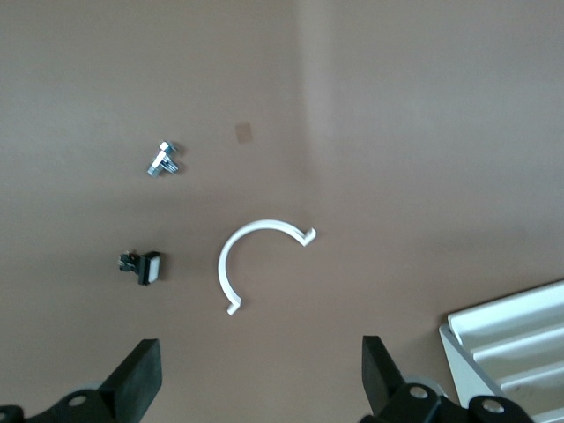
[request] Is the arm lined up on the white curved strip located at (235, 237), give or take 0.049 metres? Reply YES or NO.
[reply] NO
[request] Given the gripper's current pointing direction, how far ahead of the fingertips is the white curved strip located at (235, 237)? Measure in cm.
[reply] 39.4 centimetres
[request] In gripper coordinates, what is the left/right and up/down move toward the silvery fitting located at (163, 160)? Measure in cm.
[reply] 17.9 centimetres left, then 11.4 centimetres up
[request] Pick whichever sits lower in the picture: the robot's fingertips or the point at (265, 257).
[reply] the robot's fingertips
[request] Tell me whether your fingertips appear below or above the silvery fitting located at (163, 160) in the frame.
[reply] below
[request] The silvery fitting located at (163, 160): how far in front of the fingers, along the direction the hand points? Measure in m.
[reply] 0.377 metres
